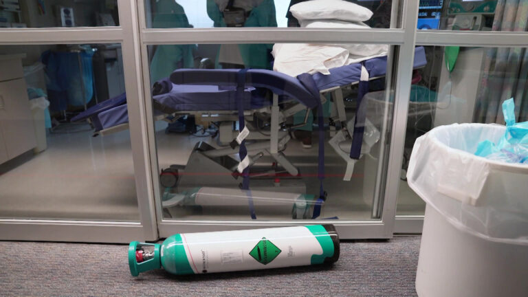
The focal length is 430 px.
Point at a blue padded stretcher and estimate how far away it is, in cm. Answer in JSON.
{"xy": [228, 93], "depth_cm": 208.9}
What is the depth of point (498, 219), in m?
1.366
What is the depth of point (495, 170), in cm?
133.1
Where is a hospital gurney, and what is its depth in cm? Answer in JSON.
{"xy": [225, 100], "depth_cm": 210.3}
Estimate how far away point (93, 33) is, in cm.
183.5
